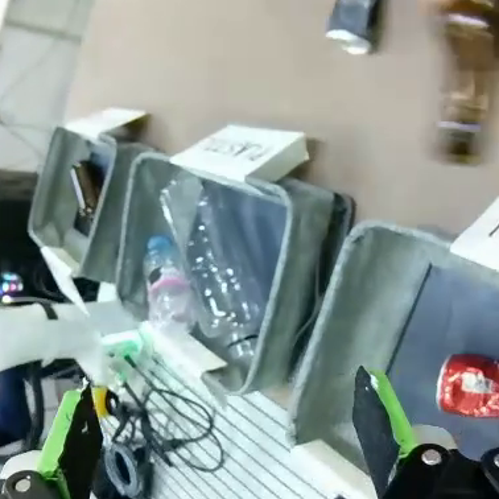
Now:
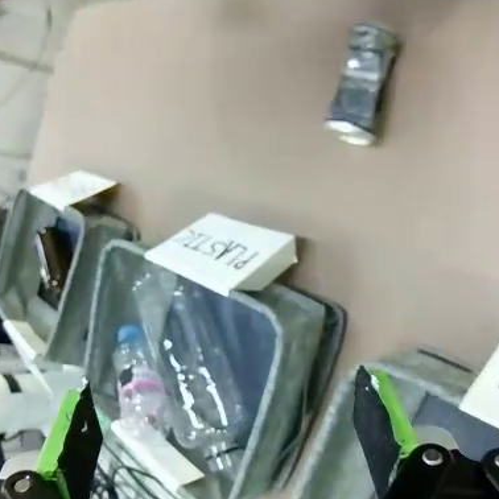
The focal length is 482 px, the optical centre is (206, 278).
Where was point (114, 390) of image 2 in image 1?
[143, 295]
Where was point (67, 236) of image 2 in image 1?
[100, 170]
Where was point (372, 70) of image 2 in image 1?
out of view
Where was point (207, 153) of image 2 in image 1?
[227, 77]
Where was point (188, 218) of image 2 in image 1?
[209, 130]
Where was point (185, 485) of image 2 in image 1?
[208, 371]
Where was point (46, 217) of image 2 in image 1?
[81, 152]
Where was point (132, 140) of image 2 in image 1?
[159, 75]
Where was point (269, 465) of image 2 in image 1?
[287, 345]
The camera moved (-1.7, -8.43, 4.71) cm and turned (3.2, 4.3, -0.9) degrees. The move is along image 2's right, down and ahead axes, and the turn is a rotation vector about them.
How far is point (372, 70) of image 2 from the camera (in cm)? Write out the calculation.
Same point in image 1: out of view, so can't triangulate
Depth by eye ≈ 39.7 cm
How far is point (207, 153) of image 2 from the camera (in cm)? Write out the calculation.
Same point in image 1: (227, 77)
Lens distortion: too large to triangulate
Depth by eye ≈ 59.7 cm
